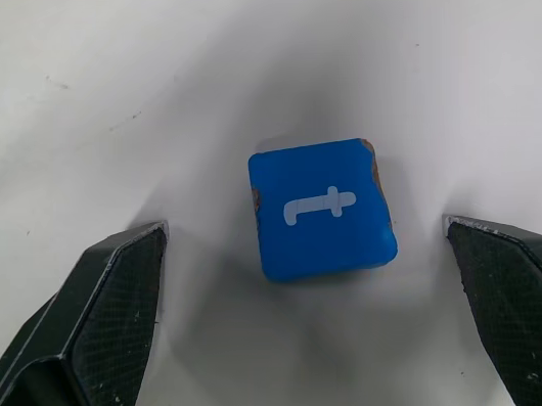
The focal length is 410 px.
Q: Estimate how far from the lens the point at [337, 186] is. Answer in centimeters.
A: It's 9.6cm away.
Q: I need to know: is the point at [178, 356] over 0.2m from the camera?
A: No
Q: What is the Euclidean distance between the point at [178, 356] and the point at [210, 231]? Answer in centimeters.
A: Best guess: 3.3cm.
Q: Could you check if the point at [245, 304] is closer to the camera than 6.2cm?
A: No
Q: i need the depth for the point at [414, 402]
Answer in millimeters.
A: 93mm, roughly.
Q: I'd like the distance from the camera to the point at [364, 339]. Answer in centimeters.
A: Roughly 9.8cm.
